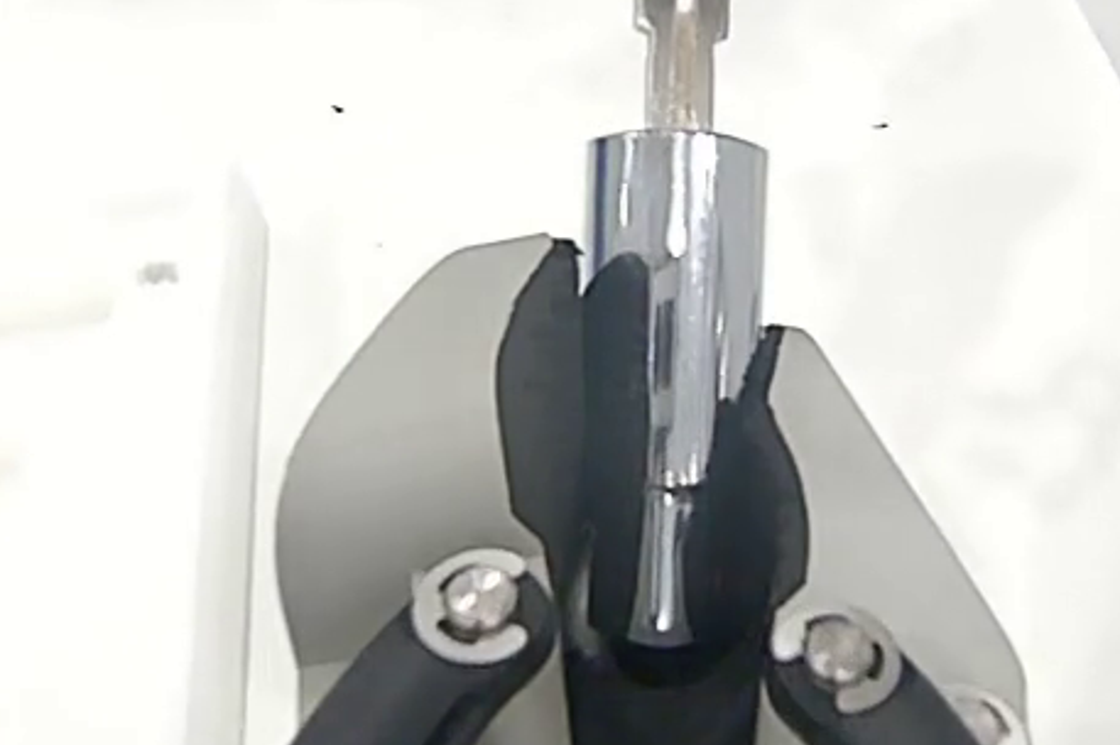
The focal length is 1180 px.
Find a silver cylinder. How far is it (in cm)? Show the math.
Pixel: (675, 197)
Endpoints: (659, 645), (680, 131)
Size in pixels = sqrt((680 - 659)**2 + (645 - 131)**2) = 514 px
Real size ~ 5.0 cm
Depth = focal length * real size / size in pixels = 1180 * 5.0 / 514 = 11.5 cm
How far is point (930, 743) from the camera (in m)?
0.082
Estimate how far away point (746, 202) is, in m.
0.123
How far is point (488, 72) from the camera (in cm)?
56.5
